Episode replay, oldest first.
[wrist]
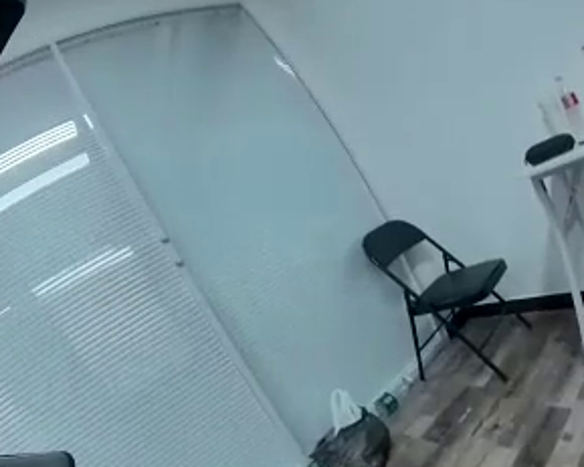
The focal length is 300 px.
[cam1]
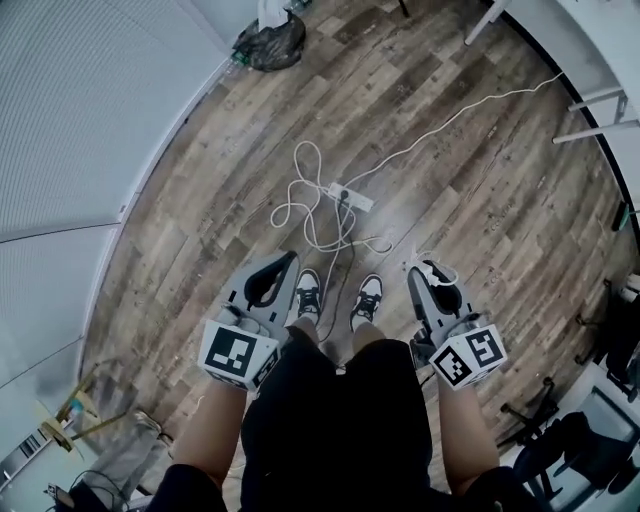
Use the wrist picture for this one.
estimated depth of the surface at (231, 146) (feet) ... 4.9
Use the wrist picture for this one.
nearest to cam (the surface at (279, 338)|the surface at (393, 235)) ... surface at (279, 338)
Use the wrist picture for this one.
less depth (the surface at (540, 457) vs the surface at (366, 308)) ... surface at (540, 457)
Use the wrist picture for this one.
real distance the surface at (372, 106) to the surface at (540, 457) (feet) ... 5.8
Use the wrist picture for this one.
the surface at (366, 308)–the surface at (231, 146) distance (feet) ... 3.4
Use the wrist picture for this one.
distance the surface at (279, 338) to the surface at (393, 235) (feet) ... 2.7
